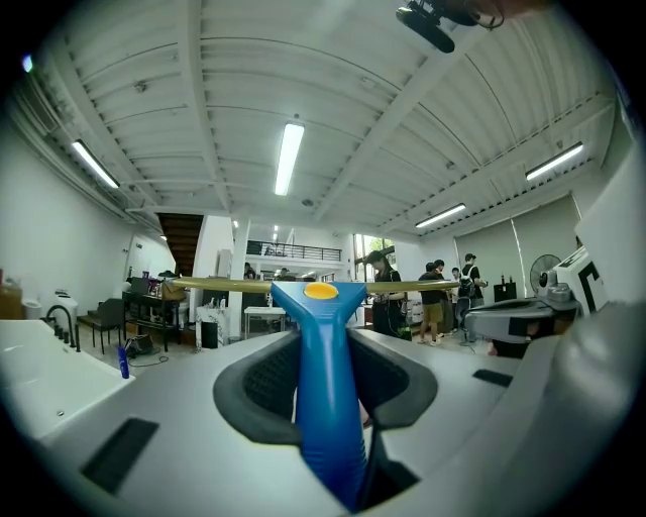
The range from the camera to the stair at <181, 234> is 3.36 m.
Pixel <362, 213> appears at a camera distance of 3.77 m.
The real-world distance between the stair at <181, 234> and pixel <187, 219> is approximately 0.54 m.
